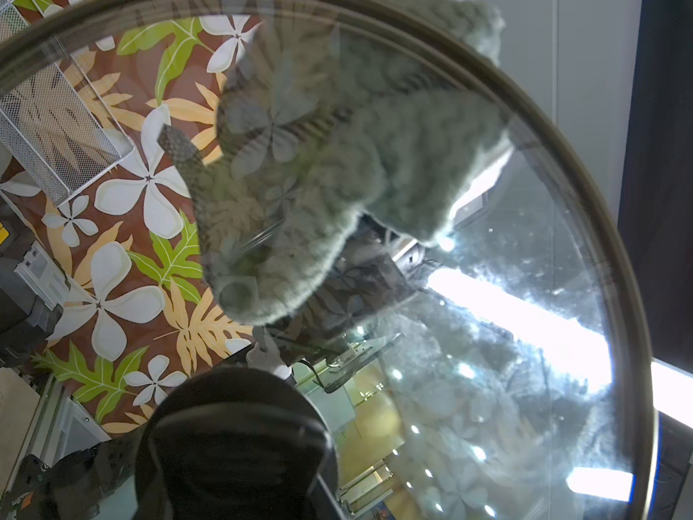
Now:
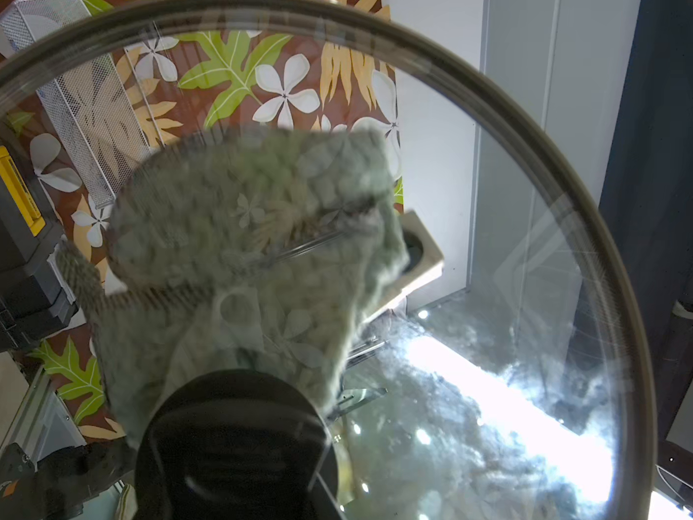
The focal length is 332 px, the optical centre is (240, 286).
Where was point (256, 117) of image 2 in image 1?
[210, 68]
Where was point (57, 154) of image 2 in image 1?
[11, 158]
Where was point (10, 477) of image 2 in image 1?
[28, 488]
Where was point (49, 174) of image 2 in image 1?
[7, 182]
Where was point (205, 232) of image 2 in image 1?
moved
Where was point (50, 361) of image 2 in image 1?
[59, 369]
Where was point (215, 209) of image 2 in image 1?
moved
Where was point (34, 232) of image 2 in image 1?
out of view
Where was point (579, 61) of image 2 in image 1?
out of view
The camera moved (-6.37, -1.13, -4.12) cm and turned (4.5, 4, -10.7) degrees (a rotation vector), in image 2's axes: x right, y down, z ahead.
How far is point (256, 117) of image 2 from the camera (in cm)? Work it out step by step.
Same point in image 1: (210, 68)
Lens distortion: small, but non-square pixels can throw off triangulation
Depth ~ 67.3 cm
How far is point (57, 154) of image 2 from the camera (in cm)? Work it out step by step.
Same point in image 1: (11, 158)
Lens distortion: small, but non-square pixels can throw off triangulation
Depth ~ 61.7 cm
